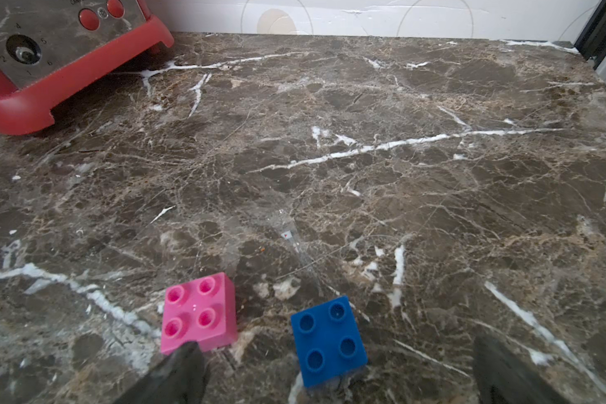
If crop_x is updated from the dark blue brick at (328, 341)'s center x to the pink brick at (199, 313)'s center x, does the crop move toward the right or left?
Left.

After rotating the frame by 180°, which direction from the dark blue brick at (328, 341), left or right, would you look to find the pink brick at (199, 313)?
Right.

